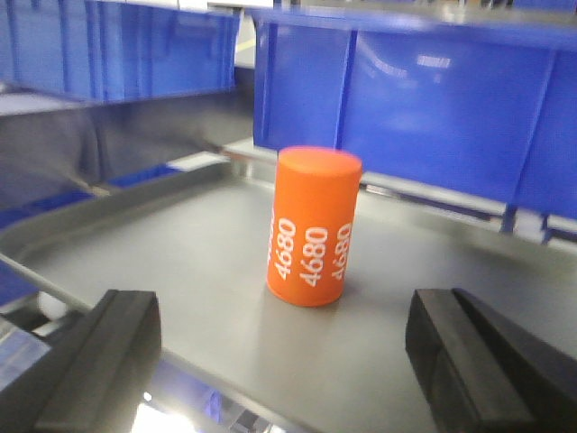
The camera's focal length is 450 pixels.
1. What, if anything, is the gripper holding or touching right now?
The gripper doesn't appear to be holding or touching anything.
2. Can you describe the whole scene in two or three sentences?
An upright orange cylinder with white printed numbers stands on a flat grey metal surface with a rounded corner. Blue plastic containers are lined up behind it, and two dark gripper fingers reach in from the bottom of the view. The background on the left is blurry.
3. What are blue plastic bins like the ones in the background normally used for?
Storing and carrying items
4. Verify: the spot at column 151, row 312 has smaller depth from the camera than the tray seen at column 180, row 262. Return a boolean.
True
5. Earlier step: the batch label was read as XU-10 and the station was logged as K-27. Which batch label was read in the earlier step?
The batch label was read as XU-10.
